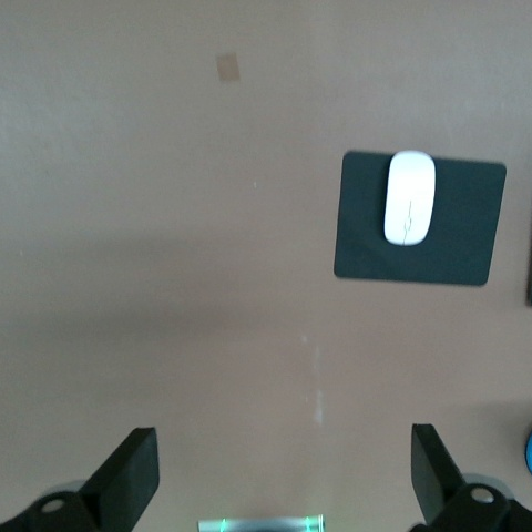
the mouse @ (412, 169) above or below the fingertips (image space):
above
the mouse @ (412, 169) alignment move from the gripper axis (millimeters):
right: 130; up: 154
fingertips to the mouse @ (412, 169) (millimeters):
421
